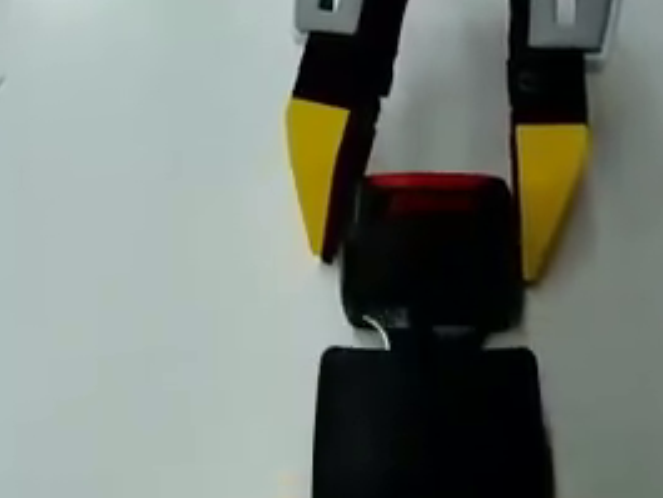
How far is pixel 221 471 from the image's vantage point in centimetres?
13.8

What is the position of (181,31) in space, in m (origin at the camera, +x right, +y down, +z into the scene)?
(-0.094, -0.130, 0.292)

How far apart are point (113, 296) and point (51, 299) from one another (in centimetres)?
3.1

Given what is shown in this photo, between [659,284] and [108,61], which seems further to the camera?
[108,61]

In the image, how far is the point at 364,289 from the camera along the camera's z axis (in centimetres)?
14.3

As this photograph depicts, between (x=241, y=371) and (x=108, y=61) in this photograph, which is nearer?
(x=241, y=371)

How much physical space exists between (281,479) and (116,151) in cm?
16.8

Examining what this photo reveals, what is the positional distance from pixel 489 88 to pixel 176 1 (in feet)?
0.752

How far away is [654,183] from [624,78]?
7.0cm

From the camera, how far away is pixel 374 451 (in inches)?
4.11

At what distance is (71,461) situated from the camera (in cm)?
14.5

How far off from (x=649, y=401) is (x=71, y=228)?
22.2 cm

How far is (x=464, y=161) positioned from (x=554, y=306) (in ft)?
0.223

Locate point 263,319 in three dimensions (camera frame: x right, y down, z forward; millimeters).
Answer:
(-21, 22, 165)

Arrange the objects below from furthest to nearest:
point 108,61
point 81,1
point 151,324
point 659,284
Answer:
1. point 81,1
2. point 108,61
3. point 151,324
4. point 659,284

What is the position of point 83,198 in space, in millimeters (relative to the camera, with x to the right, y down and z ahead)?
(-110, -22, 215)

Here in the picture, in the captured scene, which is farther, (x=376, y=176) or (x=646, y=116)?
(x=646, y=116)

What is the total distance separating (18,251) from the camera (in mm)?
204

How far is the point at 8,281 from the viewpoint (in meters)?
0.195

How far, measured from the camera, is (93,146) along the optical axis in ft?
0.776

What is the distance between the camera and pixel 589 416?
0.421 feet

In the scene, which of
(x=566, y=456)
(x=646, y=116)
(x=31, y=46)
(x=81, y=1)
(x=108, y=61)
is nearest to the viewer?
(x=566, y=456)

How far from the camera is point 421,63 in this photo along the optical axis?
23.3 centimetres
